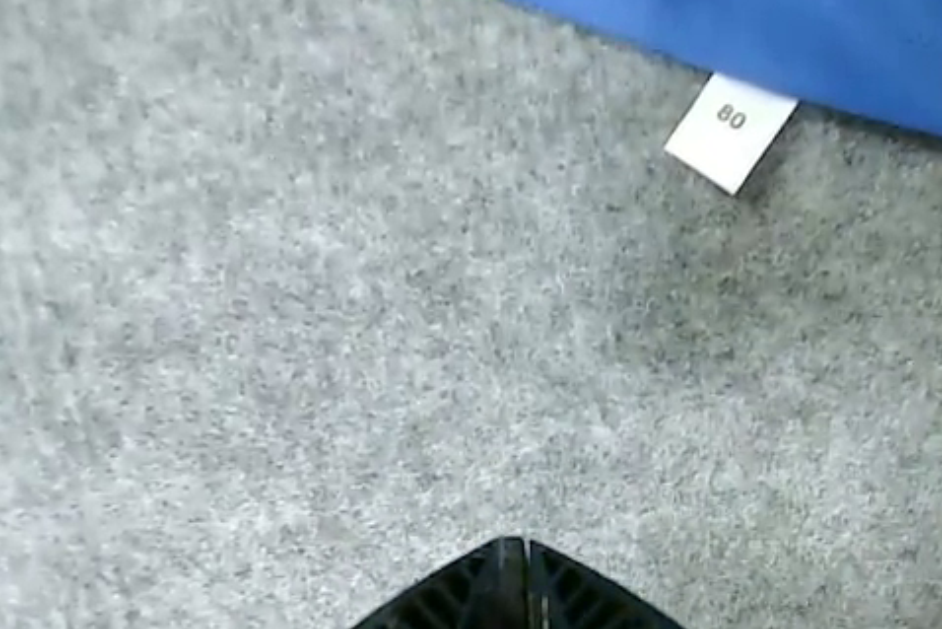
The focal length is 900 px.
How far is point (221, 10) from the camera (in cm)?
14.7
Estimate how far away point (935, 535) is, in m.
0.167
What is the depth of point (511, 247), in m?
0.155
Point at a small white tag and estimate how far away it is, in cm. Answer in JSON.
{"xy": [734, 121], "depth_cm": 14.7}
